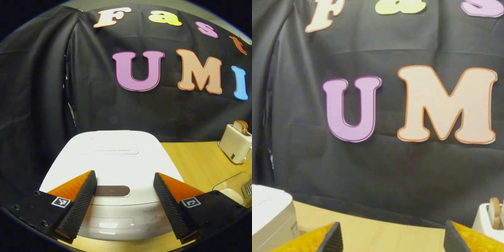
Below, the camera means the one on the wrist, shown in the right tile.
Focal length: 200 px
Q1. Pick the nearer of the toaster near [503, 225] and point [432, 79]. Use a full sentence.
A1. Between the toaster near [503, 225] and point [432, 79], the one more in the foreground is the toaster near [503, 225].

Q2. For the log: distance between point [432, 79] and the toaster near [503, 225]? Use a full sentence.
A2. A string stretched from point [432, 79] to the toaster near [503, 225] would measure 24.2 inches.

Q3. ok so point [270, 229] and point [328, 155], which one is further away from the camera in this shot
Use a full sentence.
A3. Depth comparison of point [270, 229] and point [328, 155]: the farther is point [328, 155].

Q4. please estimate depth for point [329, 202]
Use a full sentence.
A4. In camera coordinates, point [329, 202] has a depth of 33.2 inches.

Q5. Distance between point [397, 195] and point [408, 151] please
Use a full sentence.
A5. The distance separating point [397, 195] and point [408, 151] is roughly 8.6 inches.

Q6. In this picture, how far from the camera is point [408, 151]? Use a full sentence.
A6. Point [408, 151] has a depth from the camera of 29.8 inches.

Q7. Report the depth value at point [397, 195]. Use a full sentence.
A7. Point [397, 195] sits 30.3 inches from the camera.

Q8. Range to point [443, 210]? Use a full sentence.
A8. Point [443, 210] lies at roughly 27.4 inches from the camera.

